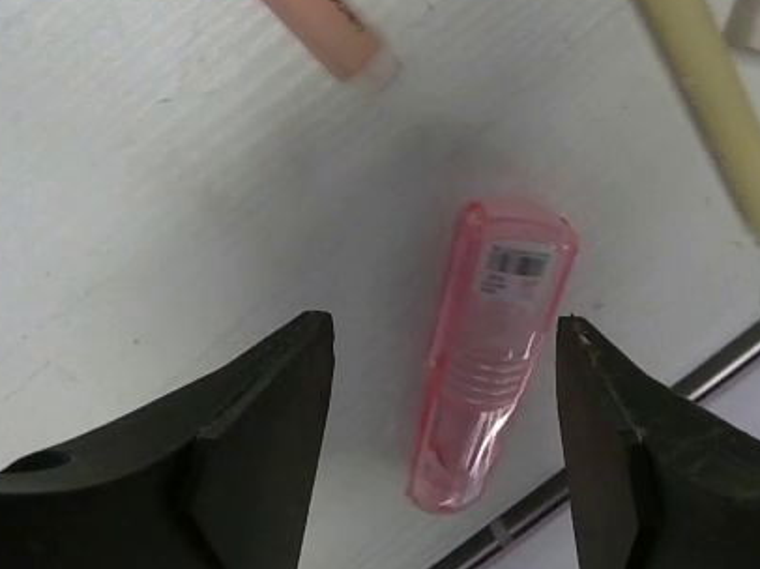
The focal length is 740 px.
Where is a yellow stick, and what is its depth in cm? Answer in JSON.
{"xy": [697, 73], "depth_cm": 16.1}
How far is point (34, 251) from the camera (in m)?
0.150
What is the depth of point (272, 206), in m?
0.156
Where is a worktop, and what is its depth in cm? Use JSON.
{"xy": [109, 167], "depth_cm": 14.6}
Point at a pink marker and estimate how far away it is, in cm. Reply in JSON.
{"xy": [491, 356], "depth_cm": 16.6}
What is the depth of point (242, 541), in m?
0.092
